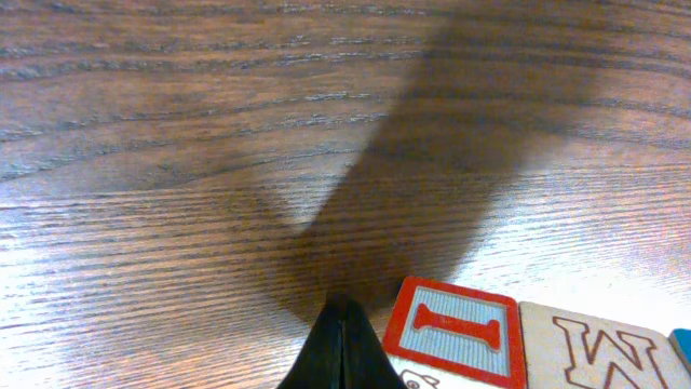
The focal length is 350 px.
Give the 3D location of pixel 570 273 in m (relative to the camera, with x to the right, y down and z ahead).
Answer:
(0.084, 0.029, 0.130)

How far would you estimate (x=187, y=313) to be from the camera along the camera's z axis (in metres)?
0.083

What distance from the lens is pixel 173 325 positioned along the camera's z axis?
83mm

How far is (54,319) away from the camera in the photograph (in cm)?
7.3

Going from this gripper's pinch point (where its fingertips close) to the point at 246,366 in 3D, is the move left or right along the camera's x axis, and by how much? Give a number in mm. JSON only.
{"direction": "left", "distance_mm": 26}

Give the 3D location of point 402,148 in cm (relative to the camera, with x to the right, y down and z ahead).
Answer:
(1.3, -1.2, 8.6)

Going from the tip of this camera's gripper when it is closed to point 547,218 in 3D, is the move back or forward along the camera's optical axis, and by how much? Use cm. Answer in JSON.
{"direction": "forward", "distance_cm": 1.9}

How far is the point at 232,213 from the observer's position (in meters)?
0.077

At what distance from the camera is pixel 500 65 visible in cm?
8.7

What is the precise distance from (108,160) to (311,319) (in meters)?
0.062

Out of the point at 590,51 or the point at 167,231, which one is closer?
the point at 167,231

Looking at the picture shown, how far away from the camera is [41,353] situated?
0.244 feet

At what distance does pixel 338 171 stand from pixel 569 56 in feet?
0.229

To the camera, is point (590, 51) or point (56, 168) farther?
point (590, 51)

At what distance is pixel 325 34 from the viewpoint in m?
0.070

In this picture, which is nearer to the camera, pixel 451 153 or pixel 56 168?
pixel 56 168

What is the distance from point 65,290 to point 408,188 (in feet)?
0.260

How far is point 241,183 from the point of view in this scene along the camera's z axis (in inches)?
2.98

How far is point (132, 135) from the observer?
0.214ft

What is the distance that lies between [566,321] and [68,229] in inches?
4.47

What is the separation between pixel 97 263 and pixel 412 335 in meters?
0.070

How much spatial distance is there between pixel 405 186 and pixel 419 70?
28mm

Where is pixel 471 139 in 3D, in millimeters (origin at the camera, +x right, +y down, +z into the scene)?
(33, -15, 92)

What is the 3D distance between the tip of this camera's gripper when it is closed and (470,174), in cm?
5.3

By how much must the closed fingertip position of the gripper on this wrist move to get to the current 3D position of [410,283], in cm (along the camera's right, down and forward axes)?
(1.8, -1.0, 0.0)
